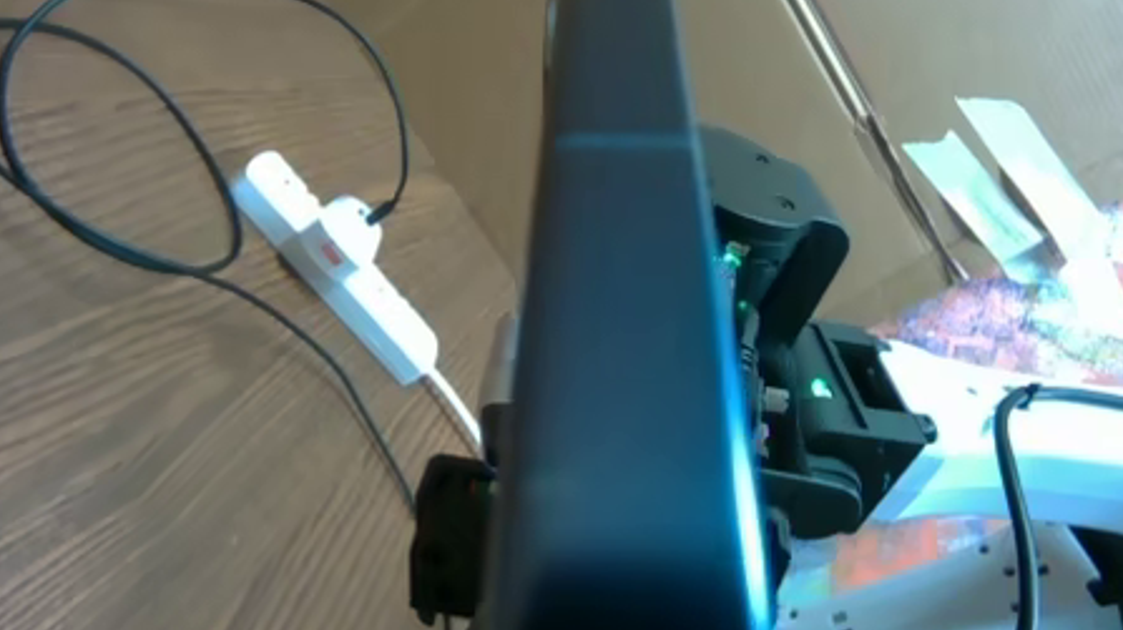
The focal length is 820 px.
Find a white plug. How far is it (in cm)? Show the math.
Location: (322, 239)
Edge pixels: (255, 156), (436, 354)
Size in the image = sqrt((436 - 255)**2 + (354 - 156)**2) = 268 px
Real size ~ 20.5 cm
Distance = focal length * real size / size in the image = 820 * 20.5 / 268 = 62.7 cm
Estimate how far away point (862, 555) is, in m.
1.051
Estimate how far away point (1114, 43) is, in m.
0.828
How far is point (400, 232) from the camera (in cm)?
79.6
